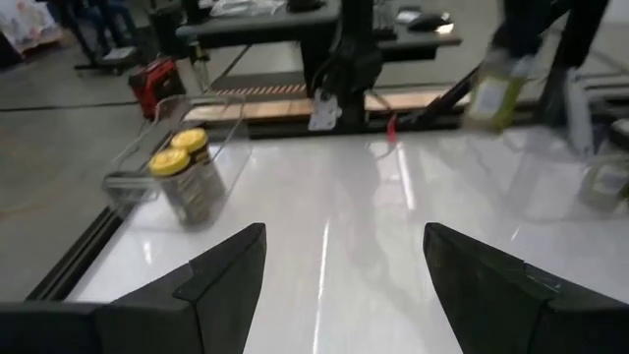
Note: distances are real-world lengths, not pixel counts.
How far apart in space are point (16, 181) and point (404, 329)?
2987 millimetres

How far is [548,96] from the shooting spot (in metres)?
0.556

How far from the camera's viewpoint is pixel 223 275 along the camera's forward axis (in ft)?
0.230

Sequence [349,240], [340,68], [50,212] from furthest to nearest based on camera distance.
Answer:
[50,212], [340,68], [349,240]

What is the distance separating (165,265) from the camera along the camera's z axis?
416mm

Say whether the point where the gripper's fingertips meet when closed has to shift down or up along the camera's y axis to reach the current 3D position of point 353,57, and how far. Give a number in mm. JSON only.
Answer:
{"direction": "up", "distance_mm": 221}

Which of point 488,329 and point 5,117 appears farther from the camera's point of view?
point 5,117

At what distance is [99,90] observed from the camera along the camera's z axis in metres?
3.520

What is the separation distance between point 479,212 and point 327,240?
0.208 meters

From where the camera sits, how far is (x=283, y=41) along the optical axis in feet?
2.920

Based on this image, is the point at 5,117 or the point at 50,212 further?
the point at 5,117

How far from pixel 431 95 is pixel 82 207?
2151 mm

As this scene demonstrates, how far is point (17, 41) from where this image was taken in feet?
15.070

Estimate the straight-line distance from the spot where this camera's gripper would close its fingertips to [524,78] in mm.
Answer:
284

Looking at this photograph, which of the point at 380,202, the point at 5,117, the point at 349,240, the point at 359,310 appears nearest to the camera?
the point at 359,310

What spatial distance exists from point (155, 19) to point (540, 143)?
3867mm

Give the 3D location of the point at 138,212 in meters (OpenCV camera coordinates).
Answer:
(-0.279, 0.050, 0.492)

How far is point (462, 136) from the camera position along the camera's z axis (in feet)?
1.888

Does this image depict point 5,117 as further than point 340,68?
Yes

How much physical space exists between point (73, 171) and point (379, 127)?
8.285 feet

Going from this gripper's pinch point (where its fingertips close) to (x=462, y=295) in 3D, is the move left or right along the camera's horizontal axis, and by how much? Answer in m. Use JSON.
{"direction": "right", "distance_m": 0.028}

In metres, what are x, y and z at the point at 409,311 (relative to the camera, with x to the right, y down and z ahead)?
(0.096, 0.137, 0.332)

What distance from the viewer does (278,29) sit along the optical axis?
2.840 feet

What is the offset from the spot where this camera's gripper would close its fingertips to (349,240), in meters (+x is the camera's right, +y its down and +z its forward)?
(0.032, 0.059, 0.306)

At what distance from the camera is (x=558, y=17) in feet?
1.578

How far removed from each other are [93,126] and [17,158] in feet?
1.941

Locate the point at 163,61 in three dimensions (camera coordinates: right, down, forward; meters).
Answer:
(-1.334, -1.033, 2.745)
